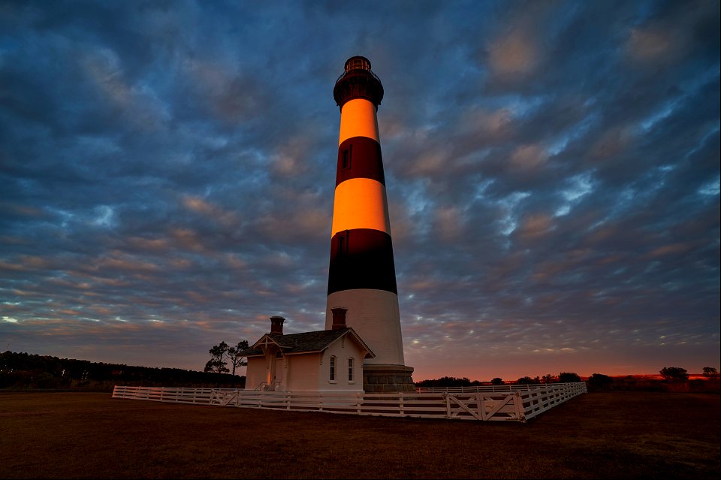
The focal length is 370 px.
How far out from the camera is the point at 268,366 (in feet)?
76.0

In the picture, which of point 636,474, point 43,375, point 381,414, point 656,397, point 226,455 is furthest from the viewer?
point 43,375

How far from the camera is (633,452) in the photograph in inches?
340

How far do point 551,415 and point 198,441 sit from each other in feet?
46.2

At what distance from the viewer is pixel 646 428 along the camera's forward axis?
12164mm

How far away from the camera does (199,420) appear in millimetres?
14586

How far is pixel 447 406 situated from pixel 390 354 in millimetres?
8716

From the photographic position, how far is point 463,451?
28.3 ft

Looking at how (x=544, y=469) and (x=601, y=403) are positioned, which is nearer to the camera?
(x=544, y=469)

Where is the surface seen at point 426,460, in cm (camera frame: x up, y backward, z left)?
(-470, -793, -140)

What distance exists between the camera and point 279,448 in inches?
356

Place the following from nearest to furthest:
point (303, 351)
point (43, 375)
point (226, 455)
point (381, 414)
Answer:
point (226, 455) < point (381, 414) < point (303, 351) < point (43, 375)

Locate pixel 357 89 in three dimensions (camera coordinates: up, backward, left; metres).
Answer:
(11.95, -29.56, 0.21)

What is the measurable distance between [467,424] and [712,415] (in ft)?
36.2

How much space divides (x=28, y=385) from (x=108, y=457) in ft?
138

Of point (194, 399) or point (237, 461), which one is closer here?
point (237, 461)

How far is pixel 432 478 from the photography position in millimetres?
6660

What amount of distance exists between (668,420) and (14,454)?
20.6 meters

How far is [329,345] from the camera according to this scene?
20734 millimetres

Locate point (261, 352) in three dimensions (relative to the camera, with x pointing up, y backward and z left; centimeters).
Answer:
(-733, -2417, 642)

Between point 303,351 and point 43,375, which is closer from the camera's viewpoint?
point 303,351

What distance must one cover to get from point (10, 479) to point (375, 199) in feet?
71.1

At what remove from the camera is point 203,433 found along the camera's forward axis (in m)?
11.3
